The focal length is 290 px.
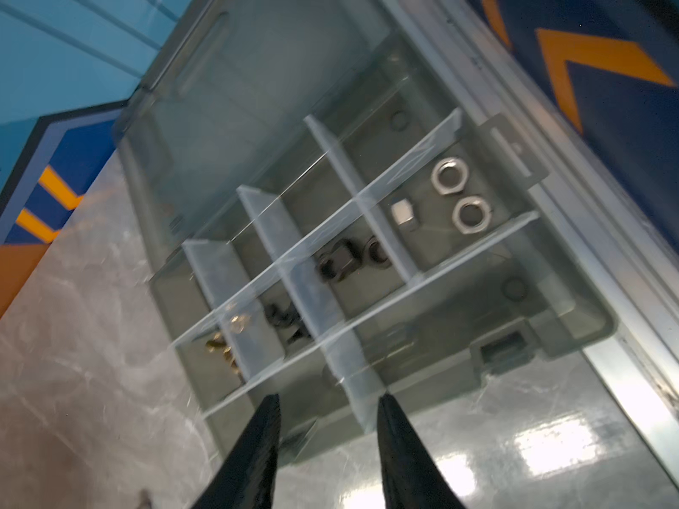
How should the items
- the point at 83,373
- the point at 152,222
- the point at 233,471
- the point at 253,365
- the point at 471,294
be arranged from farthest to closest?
the point at 83,373
the point at 152,222
the point at 253,365
the point at 471,294
the point at 233,471

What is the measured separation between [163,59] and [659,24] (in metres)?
0.387

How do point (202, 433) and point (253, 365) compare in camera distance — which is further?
point (202, 433)

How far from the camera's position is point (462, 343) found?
217 mm

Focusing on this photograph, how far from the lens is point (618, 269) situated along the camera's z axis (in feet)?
0.720

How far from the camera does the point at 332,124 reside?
220 millimetres

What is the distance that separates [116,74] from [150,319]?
0.266 m

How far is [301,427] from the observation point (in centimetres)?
27.3

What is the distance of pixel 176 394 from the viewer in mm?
342

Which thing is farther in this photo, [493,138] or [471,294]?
[471,294]

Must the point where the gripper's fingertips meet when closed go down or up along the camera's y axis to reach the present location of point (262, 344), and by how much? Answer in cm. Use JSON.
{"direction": "down", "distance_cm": 2.6}

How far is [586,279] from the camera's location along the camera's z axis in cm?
14.9

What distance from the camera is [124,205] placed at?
35.9 cm

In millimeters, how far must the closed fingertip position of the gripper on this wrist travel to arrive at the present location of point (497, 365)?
117

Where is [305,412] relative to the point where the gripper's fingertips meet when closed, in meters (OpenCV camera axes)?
(-0.028, 0.090, 0.176)

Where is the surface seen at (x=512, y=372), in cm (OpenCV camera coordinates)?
(12.1, 7.7, 20.8)

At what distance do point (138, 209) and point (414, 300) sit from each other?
0.309m

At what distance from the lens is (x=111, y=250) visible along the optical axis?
37.4cm

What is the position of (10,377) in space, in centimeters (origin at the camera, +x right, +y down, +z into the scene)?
(-61.8, 21.6, 51.6)

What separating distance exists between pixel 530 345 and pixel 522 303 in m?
0.044

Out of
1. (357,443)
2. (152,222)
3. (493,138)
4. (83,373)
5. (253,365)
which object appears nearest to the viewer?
(493,138)

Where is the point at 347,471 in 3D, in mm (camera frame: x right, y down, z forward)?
(6, 182, 262)

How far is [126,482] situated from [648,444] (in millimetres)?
559

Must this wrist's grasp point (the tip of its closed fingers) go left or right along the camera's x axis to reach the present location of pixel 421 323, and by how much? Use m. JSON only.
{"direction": "right", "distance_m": 0.068}

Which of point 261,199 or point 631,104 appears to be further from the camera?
point 261,199

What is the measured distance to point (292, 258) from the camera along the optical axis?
21.6cm

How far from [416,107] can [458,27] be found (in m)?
0.100
